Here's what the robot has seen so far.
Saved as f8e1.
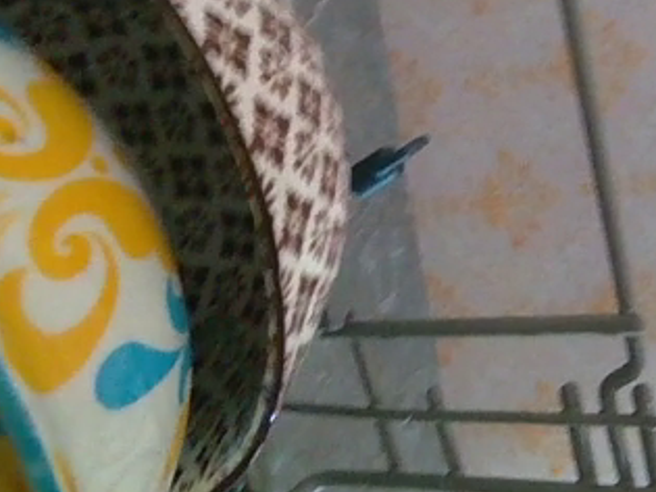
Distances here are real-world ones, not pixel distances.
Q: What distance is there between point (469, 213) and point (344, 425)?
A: 175 millimetres
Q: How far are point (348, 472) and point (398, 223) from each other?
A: 127 millimetres
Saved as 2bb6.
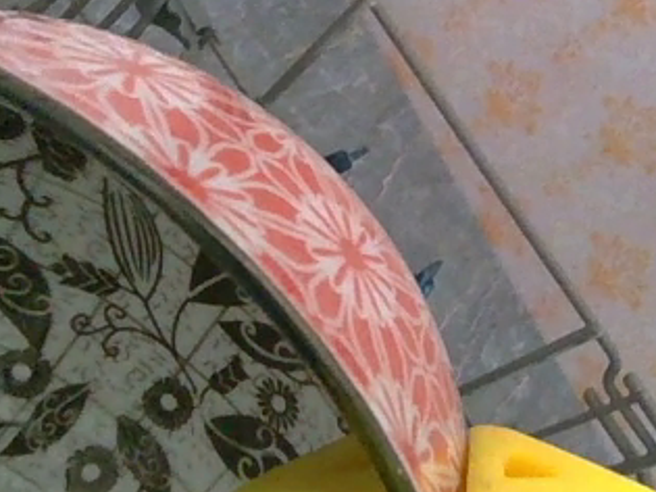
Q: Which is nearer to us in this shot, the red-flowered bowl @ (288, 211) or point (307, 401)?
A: the red-flowered bowl @ (288, 211)
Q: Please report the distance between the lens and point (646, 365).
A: 539 millimetres
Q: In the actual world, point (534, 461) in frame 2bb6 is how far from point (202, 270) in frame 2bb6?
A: 64 millimetres
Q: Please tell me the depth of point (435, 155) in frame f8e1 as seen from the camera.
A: 496 millimetres
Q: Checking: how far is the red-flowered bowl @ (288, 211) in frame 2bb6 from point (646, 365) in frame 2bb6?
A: 521 millimetres
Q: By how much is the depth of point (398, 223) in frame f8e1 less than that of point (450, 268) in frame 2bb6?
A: 71 millimetres
